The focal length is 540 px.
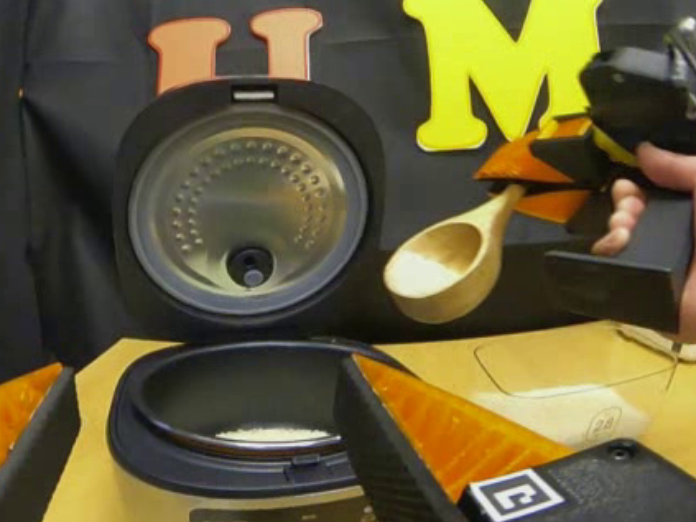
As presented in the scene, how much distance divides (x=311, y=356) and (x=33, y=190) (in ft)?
2.29

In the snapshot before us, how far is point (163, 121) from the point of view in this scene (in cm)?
32.9

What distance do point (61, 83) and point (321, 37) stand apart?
0.48m

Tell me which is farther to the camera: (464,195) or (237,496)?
(464,195)

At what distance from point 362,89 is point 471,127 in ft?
0.59

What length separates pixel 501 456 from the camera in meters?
0.11

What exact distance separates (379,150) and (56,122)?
0.69m

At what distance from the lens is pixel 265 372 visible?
1.422ft

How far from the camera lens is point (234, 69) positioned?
30.67 inches

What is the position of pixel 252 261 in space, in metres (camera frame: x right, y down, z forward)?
(-0.076, 0.001, 0.416)

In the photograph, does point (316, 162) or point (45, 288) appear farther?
point (45, 288)

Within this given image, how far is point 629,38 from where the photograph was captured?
66.3 centimetres

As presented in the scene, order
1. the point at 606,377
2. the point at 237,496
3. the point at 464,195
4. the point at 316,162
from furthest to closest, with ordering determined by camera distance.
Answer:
the point at 464,195
the point at 606,377
the point at 316,162
the point at 237,496

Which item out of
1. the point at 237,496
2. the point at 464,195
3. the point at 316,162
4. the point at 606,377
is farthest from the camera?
the point at 464,195

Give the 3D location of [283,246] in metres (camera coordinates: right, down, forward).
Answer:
(-0.052, -0.014, 0.424)

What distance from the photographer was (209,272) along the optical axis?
0.41 meters

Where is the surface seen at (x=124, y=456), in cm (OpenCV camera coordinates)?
(-11.1, 12.9, 25.1)

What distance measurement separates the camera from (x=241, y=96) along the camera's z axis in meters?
0.33

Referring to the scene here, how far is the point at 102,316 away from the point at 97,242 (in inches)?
6.13

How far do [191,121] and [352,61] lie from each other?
49.6 cm

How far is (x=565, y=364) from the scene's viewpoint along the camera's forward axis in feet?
2.21

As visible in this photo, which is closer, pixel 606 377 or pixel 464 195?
pixel 606 377

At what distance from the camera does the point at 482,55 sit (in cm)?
71.0
